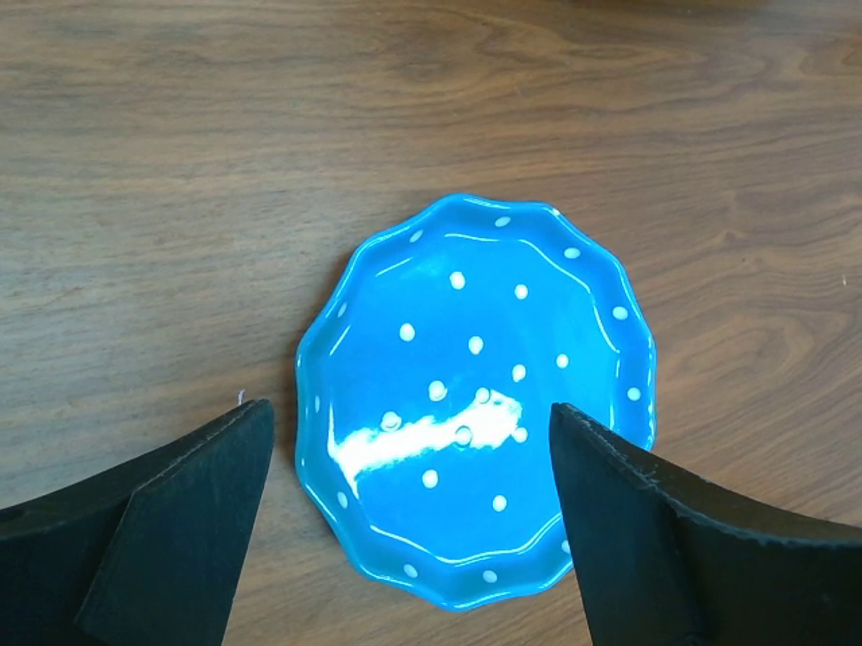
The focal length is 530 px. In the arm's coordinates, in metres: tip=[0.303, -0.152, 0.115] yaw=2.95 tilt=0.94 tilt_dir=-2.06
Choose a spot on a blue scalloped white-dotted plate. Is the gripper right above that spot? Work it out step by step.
Blue scalloped white-dotted plate: at (480, 312)
Spot straight below the gripper: (341, 390)
Offset right in the picture ~ 0.069 m
Offset up in the picture ~ 0.037 m
Picture right, in the arm's axes = (cos(yaw), sin(yaw)) = (cos(2.95), sin(2.95)) = (-0.982, 0.190)
Picture up, in the arm's axes = (-sin(yaw), cos(yaw)) = (-0.190, -0.982)
Move = offset right * picture right + offset up * picture up = 0.069 * (-0.982, 0.190) + 0.037 * (-0.190, -0.982) = (-0.075, -0.023) m
New position = tip + move = (0.303, -0.152) + (-0.075, -0.023) = (0.228, -0.175) m
Distance to move = sqrt((-0.075)**2 + (-0.023)**2) = 0.078 m
Lined up (within 0.02 m)? 0.078 >= 0.02, so no
